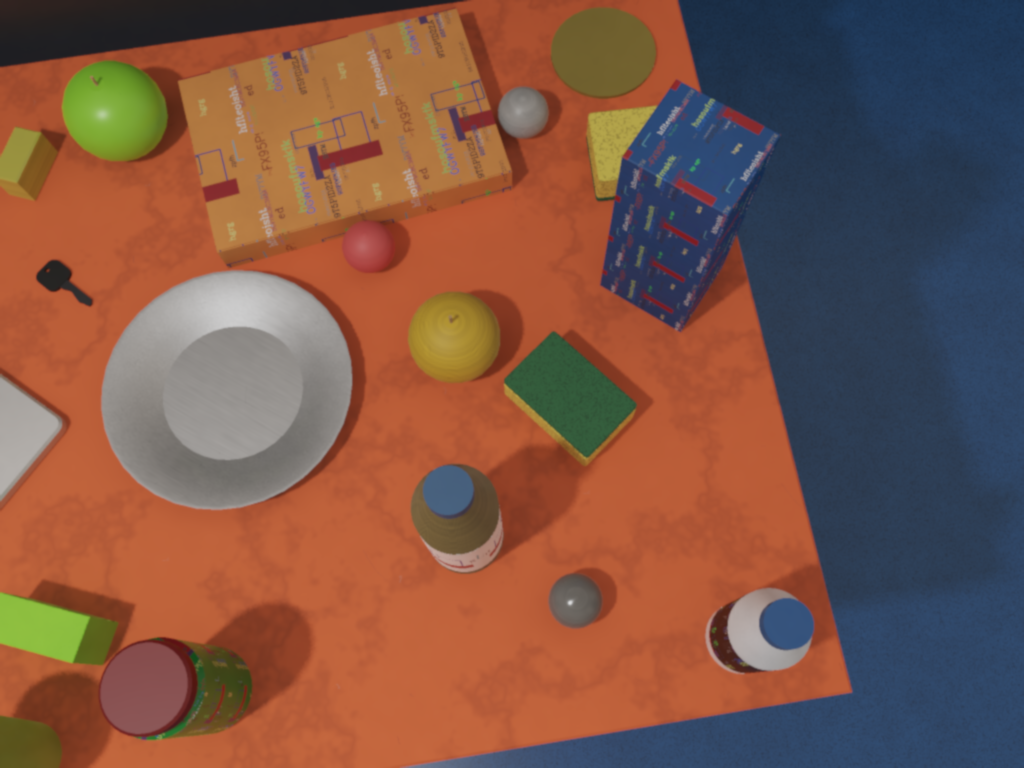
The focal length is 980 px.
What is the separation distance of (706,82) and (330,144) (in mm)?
1205

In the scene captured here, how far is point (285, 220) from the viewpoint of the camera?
2.618 ft

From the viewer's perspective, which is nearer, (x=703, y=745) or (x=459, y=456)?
(x=459, y=456)

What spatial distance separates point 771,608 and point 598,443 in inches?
7.60

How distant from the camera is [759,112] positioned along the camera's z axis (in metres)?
1.823

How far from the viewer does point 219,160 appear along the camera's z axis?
32.13 inches

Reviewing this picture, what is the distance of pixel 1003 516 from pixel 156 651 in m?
1.414

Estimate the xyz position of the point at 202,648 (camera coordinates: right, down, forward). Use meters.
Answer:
(-0.202, 0.173, 0.642)

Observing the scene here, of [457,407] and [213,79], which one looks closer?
[457,407]

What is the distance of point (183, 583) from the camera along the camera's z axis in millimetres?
741

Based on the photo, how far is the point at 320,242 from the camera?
825 millimetres

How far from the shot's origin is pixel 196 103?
83.3cm

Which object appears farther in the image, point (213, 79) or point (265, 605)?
point (213, 79)

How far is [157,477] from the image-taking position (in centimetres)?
74.9

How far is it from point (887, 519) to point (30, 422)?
1293 mm

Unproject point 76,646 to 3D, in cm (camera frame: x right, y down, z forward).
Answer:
(-30.1, 18.1, 67.9)

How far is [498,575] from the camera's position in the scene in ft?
2.425
